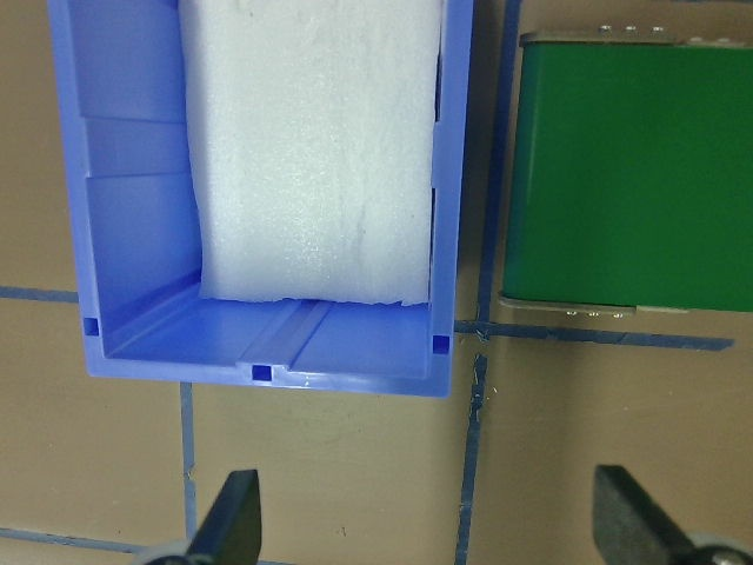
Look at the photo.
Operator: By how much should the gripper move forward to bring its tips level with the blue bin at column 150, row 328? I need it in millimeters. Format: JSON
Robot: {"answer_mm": 183}
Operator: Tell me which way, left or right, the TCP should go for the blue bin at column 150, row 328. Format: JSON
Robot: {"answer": "left"}
